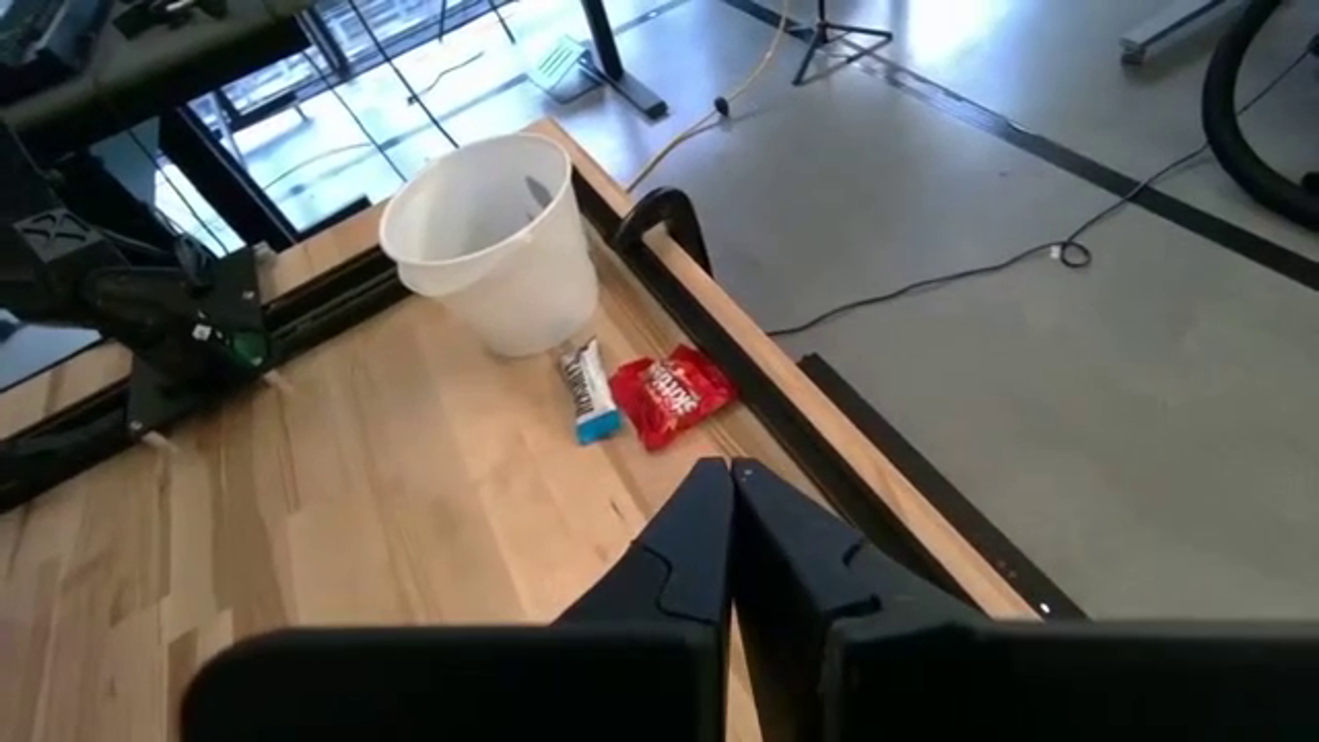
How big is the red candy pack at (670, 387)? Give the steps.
True size ≈ 6.6 cm
Edge pixels: (627, 415), (709, 363)
Size in pixels = √((709 - 627)² + (415 - 363)²) = 97 px
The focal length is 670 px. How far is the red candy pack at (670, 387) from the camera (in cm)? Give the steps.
Depth = focal length · true size / size in pixels = 670 · 6.6 / 97 = 45.6 cm
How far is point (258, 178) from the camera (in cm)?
280.7
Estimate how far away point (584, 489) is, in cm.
43.6
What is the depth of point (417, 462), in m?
0.484
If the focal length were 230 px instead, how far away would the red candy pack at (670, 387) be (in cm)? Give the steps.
Depth = focal length · true size / size in pixels = 230 · 6.6 / 97 = 15.6 cm
